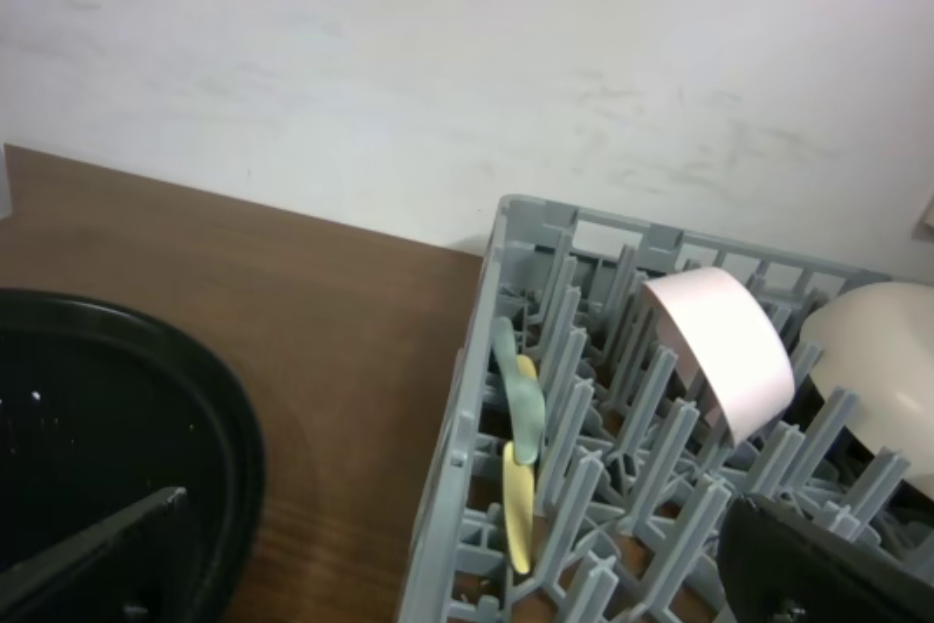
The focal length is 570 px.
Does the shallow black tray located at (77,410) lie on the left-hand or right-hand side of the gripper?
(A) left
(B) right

A

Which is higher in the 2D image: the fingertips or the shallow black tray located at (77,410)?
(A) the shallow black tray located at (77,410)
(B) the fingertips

A

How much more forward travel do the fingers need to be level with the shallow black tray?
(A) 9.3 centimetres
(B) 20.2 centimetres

B

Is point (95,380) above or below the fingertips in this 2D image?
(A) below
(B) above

B

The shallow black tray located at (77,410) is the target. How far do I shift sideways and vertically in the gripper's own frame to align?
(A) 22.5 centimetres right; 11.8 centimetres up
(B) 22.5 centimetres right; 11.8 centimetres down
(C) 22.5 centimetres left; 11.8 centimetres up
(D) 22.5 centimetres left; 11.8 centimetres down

D

